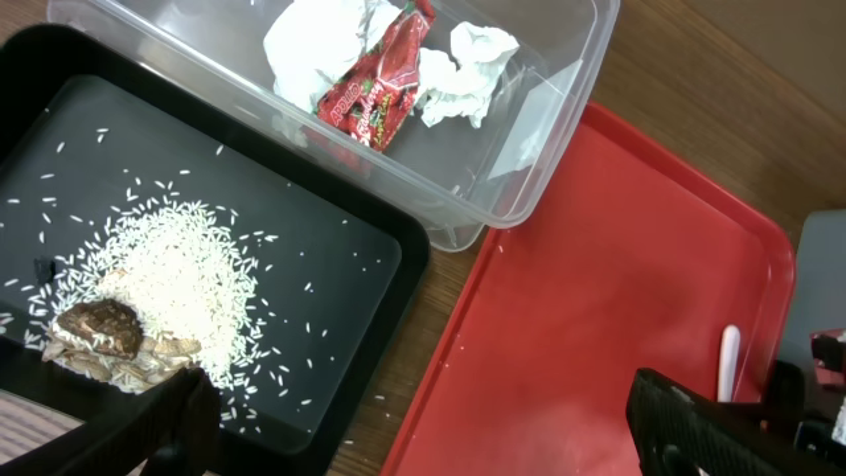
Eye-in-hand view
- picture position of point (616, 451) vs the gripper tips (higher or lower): Lower.
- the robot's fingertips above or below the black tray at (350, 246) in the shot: Below.
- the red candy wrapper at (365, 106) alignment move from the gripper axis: Left by 4.1 cm, then up by 2.4 cm.
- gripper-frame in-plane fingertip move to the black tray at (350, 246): Left by 5.2 cm, then down by 6.8 cm.
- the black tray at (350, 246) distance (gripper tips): 22.1 cm.
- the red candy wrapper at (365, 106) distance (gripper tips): 24.2 cm.
